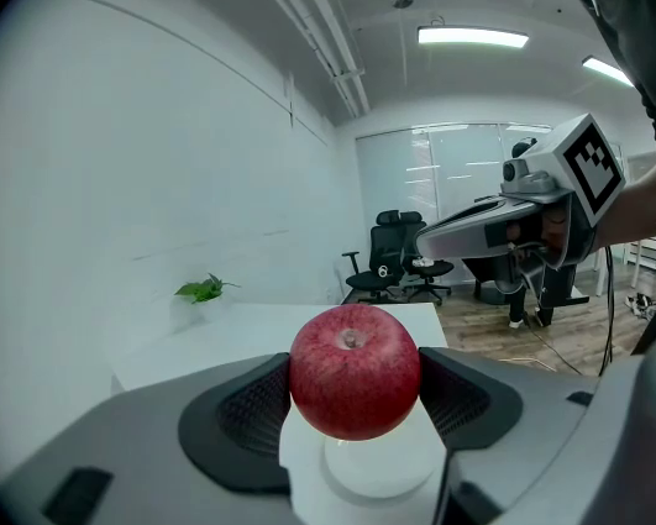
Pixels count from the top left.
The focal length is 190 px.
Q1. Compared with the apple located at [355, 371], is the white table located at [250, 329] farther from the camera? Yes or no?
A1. Yes

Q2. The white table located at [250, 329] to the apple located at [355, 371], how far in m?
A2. 0.65 m

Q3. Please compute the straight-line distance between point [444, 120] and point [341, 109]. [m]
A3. 1.58 m

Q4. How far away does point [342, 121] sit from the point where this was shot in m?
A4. 2.51 m

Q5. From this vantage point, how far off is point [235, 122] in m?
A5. 0.91 m

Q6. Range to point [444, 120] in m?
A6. 2.00 m

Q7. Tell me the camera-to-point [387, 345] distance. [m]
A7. 0.07 m

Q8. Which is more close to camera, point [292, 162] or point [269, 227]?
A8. Point [269, 227]

